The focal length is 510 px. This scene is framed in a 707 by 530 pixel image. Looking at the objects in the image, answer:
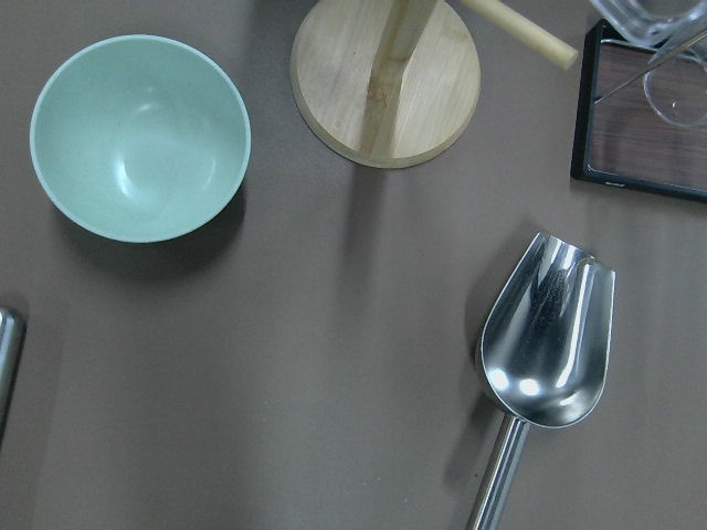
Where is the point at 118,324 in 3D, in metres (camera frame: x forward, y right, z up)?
(0.365, -0.169, -0.043)

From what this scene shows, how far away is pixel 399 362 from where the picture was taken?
386mm

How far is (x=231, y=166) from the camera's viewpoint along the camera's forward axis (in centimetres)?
34.9

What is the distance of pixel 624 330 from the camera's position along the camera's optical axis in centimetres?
41.0

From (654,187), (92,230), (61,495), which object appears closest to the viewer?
(92,230)

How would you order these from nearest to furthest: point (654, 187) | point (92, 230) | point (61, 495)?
point (92, 230) → point (61, 495) → point (654, 187)

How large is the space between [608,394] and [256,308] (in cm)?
28.3

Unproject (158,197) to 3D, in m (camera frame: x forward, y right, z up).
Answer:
(0.368, -0.141, 0.048)

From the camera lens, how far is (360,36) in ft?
1.290

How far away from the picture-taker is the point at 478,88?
0.404 metres

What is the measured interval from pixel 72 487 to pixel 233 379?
0.130m

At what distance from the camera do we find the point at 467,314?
1.297ft

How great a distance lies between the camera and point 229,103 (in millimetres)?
340

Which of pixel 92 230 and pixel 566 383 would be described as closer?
pixel 92 230

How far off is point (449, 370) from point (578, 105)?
0.242 meters

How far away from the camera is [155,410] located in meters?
0.363

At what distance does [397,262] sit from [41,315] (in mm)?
258

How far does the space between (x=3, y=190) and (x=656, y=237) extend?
50.3cm

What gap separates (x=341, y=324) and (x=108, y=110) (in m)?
0.223

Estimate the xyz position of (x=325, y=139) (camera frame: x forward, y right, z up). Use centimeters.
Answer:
(39.0, -2.3, 9.4)

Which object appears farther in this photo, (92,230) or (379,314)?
(379,314)

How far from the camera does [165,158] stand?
1.217 ft

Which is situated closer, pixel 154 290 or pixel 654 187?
pixel 154 290
